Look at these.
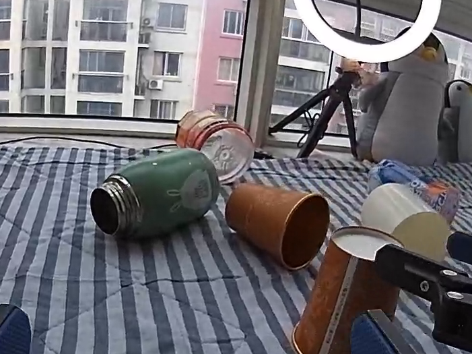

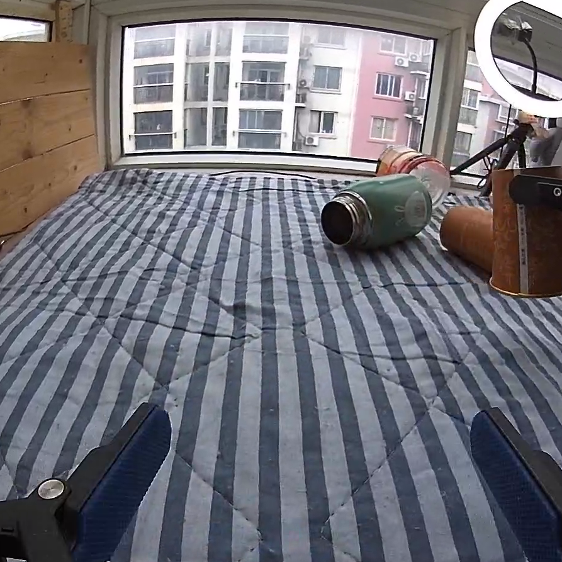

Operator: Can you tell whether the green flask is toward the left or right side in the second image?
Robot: Right.
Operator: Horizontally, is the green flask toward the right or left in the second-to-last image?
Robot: Left.
